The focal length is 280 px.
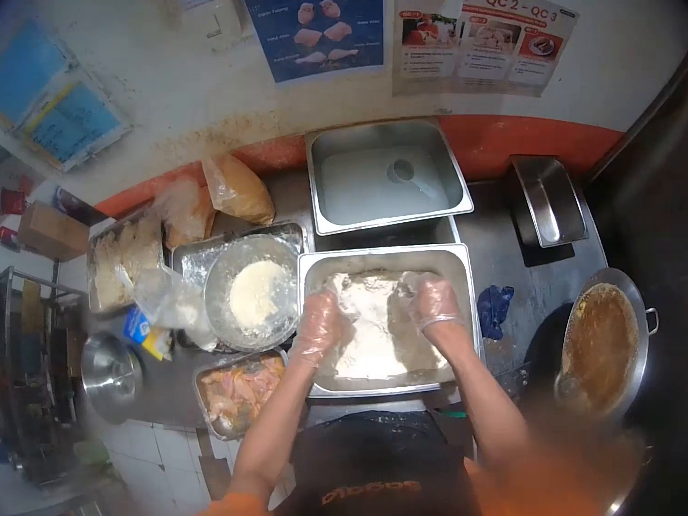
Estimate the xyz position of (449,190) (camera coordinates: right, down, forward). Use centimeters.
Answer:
(25.1, -16.1, 62.3)

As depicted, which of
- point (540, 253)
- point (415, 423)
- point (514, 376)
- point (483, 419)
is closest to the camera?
point (483, 419)

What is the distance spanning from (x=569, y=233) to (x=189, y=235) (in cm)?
120.6

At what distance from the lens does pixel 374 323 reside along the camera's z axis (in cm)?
58.8

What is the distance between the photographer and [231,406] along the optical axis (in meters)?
0.560

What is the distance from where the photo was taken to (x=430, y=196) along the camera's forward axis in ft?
2.050

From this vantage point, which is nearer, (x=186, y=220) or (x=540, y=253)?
(x=186, y=220)

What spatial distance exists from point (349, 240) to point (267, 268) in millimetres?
221

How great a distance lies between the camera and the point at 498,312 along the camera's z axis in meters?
0.732

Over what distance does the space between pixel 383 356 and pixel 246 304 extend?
0.334 meters

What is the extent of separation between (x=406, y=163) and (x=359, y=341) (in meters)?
0.419

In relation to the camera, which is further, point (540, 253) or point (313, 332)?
point (540, 253)

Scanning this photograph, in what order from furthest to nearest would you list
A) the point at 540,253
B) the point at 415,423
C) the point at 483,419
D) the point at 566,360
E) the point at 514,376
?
the point at 540,253 > the point at 514,376 > the point at 566,360 > the point at 415,423 > the point at 483,419

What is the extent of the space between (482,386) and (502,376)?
0.438 meters

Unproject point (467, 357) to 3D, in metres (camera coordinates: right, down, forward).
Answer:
(0.178, 0.141, 0.358)

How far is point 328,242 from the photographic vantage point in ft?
2.391

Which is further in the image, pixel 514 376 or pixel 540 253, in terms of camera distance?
pixel 540 253

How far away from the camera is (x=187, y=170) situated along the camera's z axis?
0.602 metres

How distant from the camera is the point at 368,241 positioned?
724mm

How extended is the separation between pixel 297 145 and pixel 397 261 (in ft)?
1.215

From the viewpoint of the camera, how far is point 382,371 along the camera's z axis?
0.534m

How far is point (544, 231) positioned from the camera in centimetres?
85.6

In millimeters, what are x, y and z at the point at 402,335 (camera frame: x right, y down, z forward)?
(122, 161, 559)
